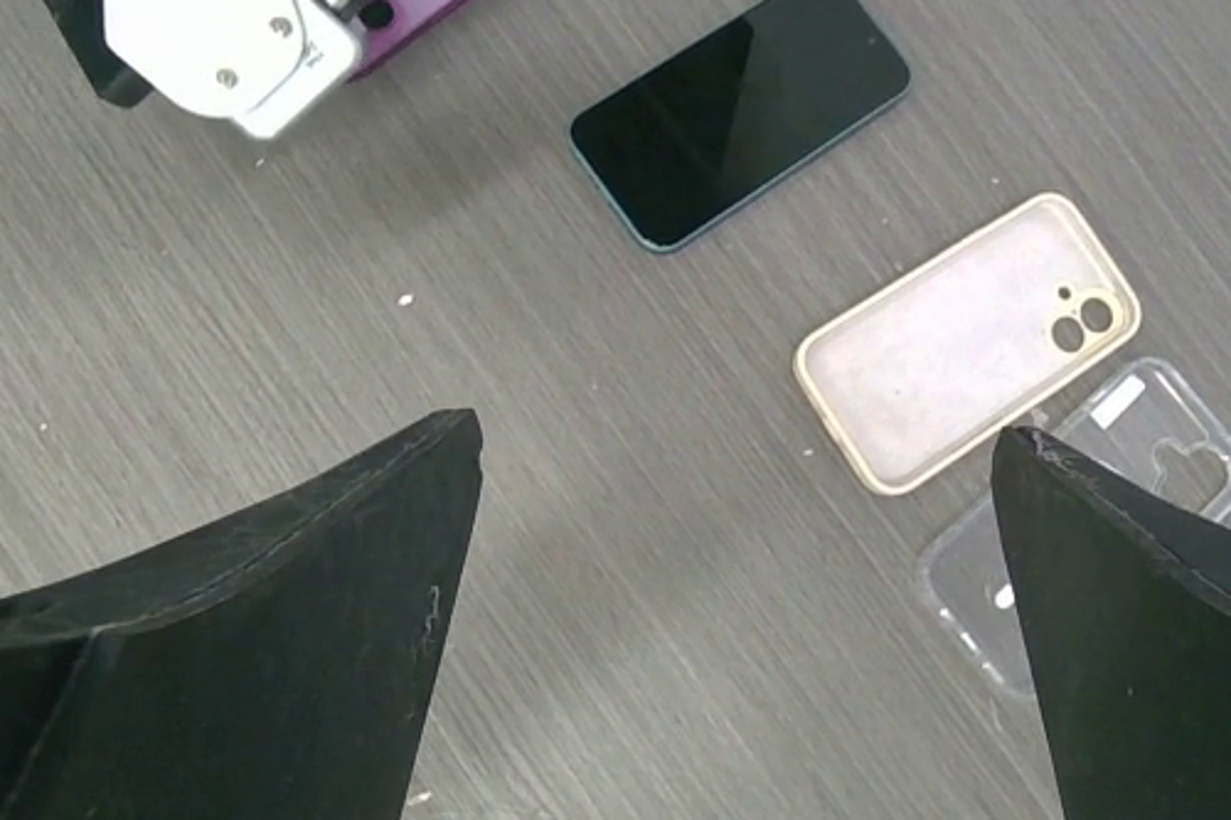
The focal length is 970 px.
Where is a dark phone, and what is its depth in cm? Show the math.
Location: (715, 124)
Endpoints: (697, 42), (785, 173)
Size in the image = √((785 − 697)² + (173 − 42)²) = 158 px
True size ≈ 6.9 cm
Depth = focal length × true size / size in the image = 970 × 6.9 / 158 = 42.4 cm
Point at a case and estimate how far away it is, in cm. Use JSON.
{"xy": [1143, 424], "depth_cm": 42.7}
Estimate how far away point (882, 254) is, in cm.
42.1
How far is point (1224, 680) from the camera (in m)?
0.08
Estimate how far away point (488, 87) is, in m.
0.40
